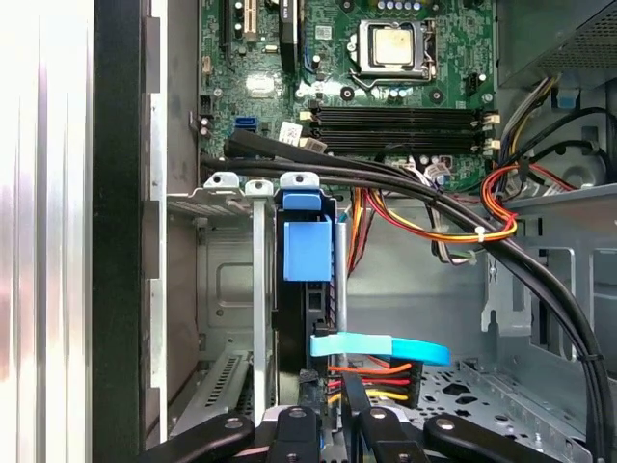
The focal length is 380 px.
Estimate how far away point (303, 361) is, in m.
0.17
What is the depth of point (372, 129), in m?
0.31
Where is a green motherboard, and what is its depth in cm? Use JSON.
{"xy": [245, 82], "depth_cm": 30.9}
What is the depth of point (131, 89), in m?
0.15
